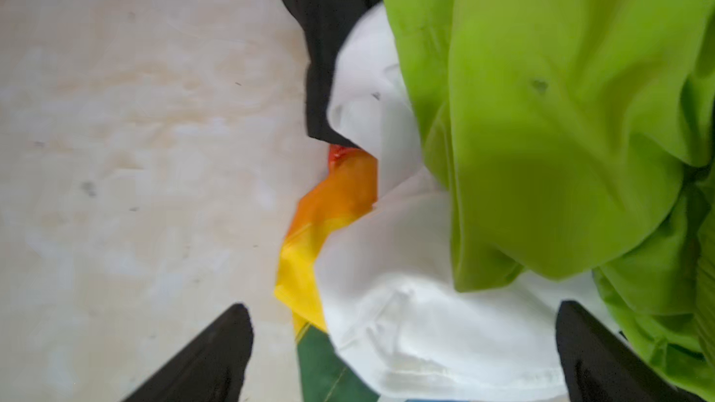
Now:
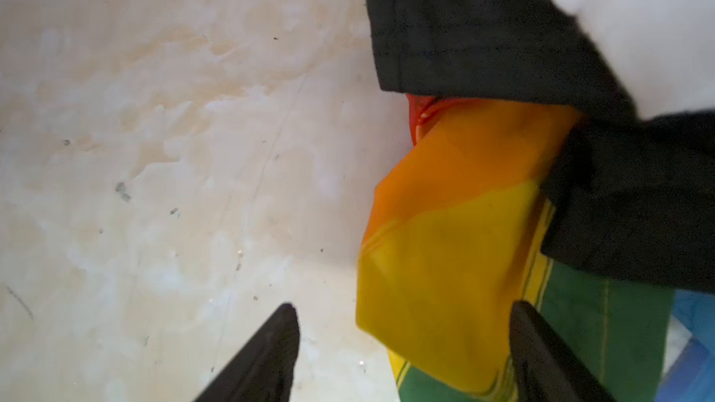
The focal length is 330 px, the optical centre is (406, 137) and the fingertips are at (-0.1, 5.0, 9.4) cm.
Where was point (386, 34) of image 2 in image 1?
[313, 103]
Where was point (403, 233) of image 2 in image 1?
[315, 232]
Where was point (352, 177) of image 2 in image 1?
[285, 193]
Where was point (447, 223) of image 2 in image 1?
[344, 228]
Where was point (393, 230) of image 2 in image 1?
[308, 230]
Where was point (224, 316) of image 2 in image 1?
[168, 295]
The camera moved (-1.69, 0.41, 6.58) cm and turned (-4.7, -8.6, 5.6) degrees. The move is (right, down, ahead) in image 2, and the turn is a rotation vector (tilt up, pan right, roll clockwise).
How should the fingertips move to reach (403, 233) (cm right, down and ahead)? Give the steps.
Match in image 1: (315, 232)
Lens distortion: small, but non-square pixels can throw off triangulation
Depth by eye ≈ 10.8 cm
Right of the camera ≈ -0.1 cm
Down from the camera ≈ 2.9 cm
From the fingertips = (right, down, depth) - fingertips = (-0.1, 2.9, 10.8) - (-0.1, 5.0, 9.4) = (0.0, -2.1, 1.4) cm
Between the fingers? no
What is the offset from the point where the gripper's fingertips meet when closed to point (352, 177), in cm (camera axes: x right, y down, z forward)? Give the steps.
Match in image 1: (285, 193)
Lens distortion: small
Corrected for the turn = (285, 193) rotated by (4.7, 8.6, -5.6) degrees = (344, 172)
Disparity in x = 344 - 352 = -8 px, too small to triangulate
Depth by eye ≈ 15.1 cm
Right of the camera = (x - centre x) * depth / focal length = (352 - 406) * 15.1 / 330 = -2.5 cm
Down from the camera = (y - centre y) * depth / focal length = (177 - 137) * 15.1 / 330 = 1.8 cm
From the fingertips = (right, down, depth) - fingertips = (-2.5, 1.8, 15.1) - (-0.1, 5.0, 9.4) = (-2.4, -3.2, 5.7) cm
Between the fingers? no
